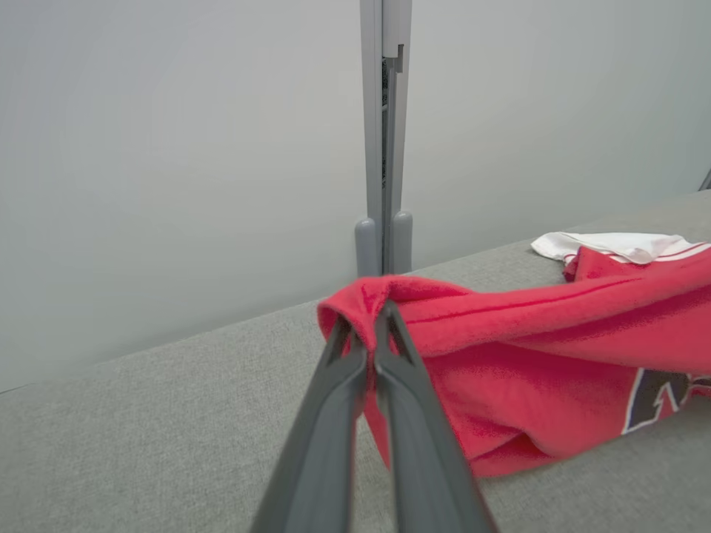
(1) camera to the grey post at (383,147) distance pls
1) 585 millimetres 2) 393 millimetres
Solution: 1
(2) Is pixel (260,21) more than 200 millimetres from where the picture was taken?
1) Yes 2) No
Solution: 1
(3) What distance is there between pixel (27,303) and pixel (174,443)?
1) 1324 millimetres 2) 471 millimetres 3) 281 millimetres 4) 789 millimetres
Solution: 2
